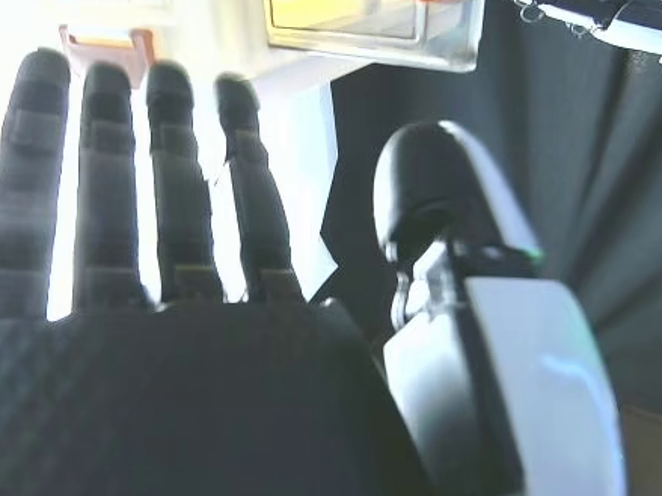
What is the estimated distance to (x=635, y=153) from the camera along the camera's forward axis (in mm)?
825

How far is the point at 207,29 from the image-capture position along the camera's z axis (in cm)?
19.6

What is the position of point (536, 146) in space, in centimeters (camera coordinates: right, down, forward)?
(36.2, -17.9, 88.9)

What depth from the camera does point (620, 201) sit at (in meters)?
0.869

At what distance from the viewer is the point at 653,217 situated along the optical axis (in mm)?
858

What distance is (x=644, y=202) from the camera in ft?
2.803

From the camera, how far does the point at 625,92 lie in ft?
2.590

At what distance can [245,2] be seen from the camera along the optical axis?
197mm

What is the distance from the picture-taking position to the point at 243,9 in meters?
0.198

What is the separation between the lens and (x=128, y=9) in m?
0.210
